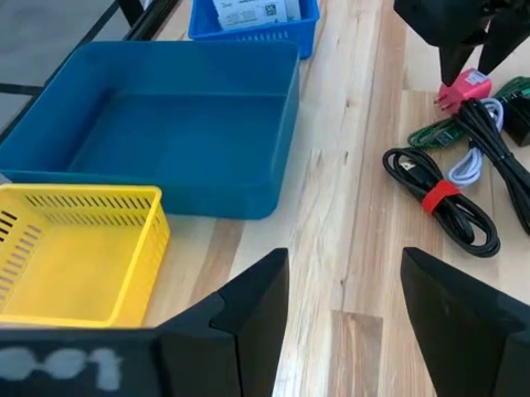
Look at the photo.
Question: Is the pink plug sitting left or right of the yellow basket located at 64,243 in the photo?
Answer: Right

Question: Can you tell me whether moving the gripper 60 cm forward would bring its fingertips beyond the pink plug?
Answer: Yes

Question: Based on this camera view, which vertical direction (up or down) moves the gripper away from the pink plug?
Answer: Down

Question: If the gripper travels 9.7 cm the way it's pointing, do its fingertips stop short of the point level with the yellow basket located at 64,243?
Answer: Yes

